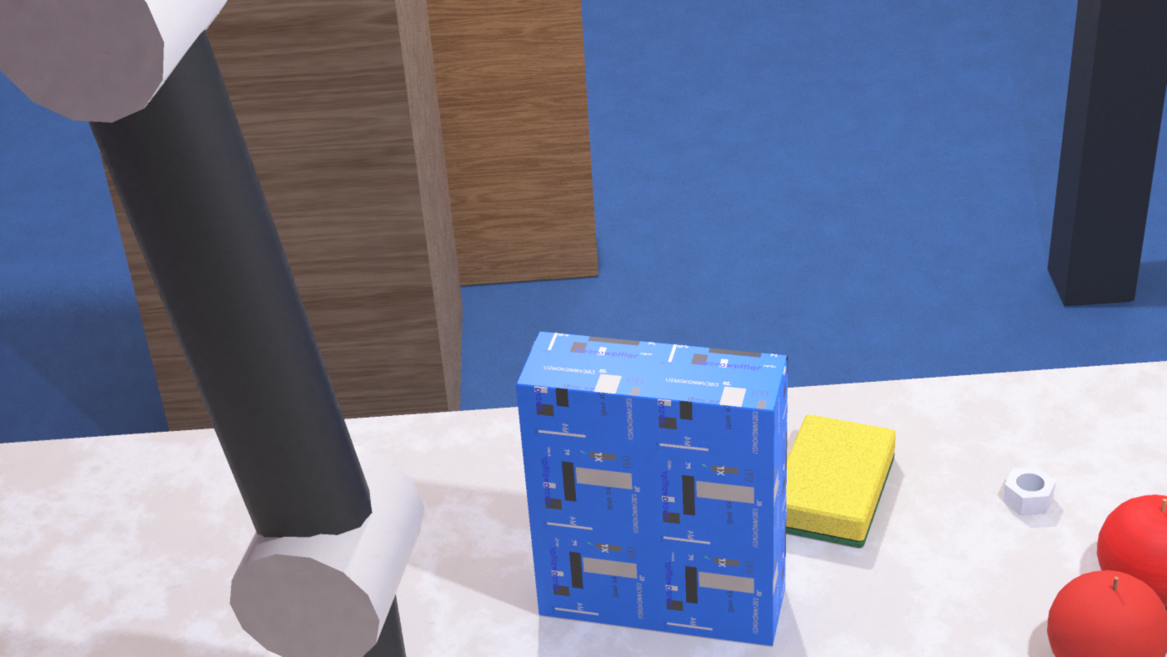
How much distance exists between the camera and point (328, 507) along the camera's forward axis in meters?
0.995

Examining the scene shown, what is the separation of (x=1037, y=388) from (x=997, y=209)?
1.404 meters

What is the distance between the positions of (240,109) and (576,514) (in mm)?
956

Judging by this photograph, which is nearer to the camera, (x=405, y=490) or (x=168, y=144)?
(x=168, y=144)

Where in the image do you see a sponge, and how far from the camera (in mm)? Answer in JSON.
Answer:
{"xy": [837, 478], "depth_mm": 1303}

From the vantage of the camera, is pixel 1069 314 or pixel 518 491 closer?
pixel 518 491

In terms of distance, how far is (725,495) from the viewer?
1.140 m

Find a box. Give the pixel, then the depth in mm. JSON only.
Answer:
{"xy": [657, 484], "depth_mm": 1148}

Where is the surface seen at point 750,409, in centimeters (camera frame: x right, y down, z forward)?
(10.2, 5.0, 109.4)

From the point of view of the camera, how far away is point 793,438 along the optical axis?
1.385 meters

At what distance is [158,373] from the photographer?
2188mm

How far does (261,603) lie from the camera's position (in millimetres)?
1017

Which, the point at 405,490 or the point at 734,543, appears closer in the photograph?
the point at 405,490

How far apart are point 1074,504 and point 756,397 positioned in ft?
1.101

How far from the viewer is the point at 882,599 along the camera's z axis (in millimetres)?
1240

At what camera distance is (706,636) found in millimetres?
1219

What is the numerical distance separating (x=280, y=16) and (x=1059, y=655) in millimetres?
1133

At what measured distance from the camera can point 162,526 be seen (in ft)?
4.413

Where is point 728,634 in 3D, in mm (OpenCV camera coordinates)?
(98, 207, 1213)
